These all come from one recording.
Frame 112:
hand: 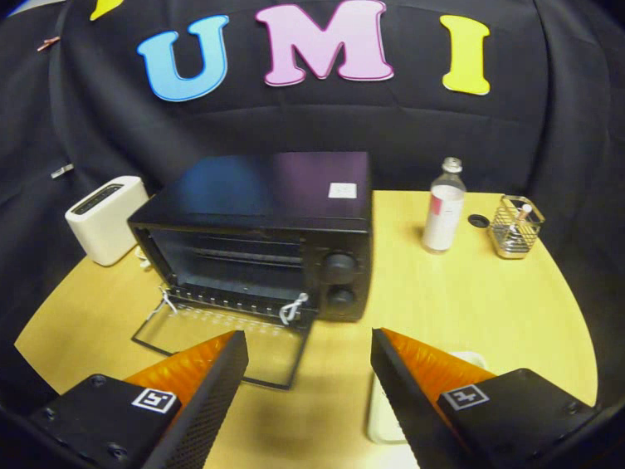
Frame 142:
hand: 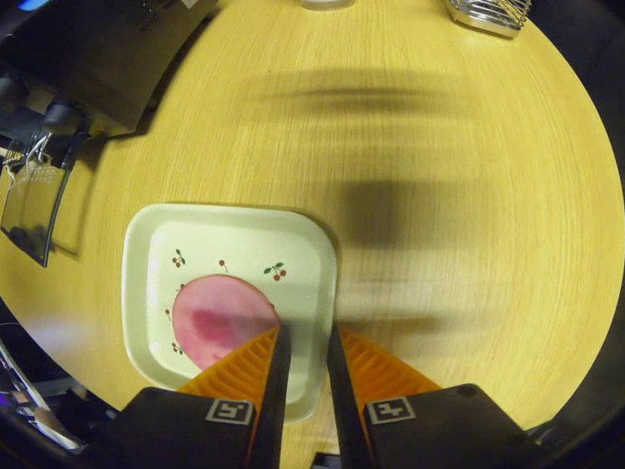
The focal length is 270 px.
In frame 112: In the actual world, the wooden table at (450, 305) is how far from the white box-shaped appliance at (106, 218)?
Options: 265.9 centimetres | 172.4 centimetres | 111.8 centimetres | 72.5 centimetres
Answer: 72.5 centimetres
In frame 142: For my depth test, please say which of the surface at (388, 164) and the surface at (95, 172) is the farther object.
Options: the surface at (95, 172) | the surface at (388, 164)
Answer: the surface at (95, 172)
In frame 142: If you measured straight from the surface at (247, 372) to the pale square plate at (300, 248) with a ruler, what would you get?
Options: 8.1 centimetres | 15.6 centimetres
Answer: 8.1 centimetres
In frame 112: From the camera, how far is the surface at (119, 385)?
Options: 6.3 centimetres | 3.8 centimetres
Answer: 6.3 centimetres
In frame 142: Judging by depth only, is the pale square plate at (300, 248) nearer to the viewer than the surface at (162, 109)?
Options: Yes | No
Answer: Yes
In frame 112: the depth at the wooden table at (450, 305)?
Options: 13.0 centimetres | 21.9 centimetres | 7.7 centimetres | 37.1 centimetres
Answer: 37.1 centimetres
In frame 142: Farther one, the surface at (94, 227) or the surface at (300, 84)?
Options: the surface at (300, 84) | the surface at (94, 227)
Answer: the surface at (94, 227)
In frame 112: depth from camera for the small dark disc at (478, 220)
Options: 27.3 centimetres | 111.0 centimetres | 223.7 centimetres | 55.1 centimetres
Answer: 55.1 centimetres
